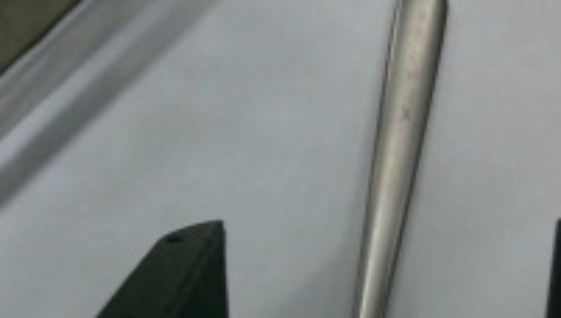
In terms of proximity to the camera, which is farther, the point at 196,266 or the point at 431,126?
the point at 431,126

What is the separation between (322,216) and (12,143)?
79 millimetres

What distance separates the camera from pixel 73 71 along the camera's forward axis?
16.2 cm

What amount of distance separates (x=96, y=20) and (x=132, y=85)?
0.02 m

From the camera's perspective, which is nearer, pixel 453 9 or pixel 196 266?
pixel 196 266

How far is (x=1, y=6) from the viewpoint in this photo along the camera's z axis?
0.479 ft

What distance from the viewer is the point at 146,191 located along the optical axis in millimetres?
152

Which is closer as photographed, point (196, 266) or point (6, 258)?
point (196, 266)

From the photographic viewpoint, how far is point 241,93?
0.16m

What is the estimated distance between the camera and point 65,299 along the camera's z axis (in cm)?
14.6

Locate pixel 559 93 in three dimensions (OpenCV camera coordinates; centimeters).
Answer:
(7.0, -1.6, 14.7)

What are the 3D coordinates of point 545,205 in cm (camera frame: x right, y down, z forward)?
(6.4, 1.1, 14.0)

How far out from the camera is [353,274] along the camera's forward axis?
14.0 cm

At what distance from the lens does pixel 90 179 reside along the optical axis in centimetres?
15.4

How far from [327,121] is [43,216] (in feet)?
0.24

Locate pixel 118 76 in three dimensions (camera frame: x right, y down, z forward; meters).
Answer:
(-0.040, -0.020, 0.161)

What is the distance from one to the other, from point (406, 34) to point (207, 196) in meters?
0.06

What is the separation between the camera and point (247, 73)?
15.7 centimetres

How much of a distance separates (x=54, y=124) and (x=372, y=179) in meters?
0.08

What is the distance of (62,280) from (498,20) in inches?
4.93

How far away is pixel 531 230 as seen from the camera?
0.14 m
